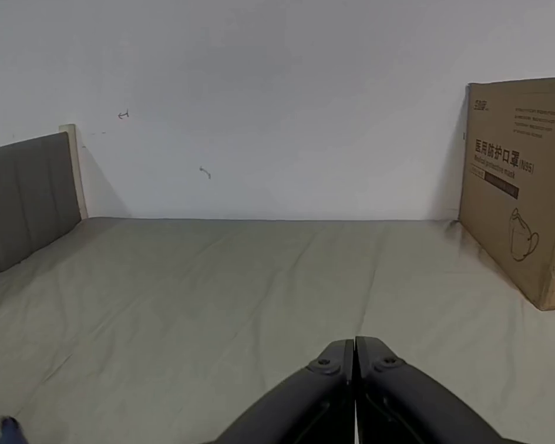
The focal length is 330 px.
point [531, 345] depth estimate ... 45.8 cm
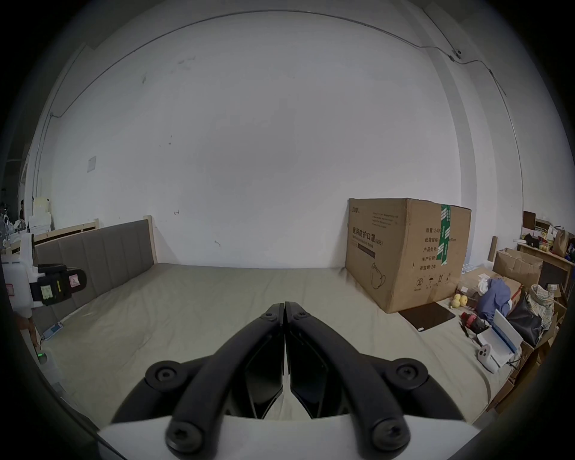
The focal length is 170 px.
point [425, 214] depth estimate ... 54.2 cm
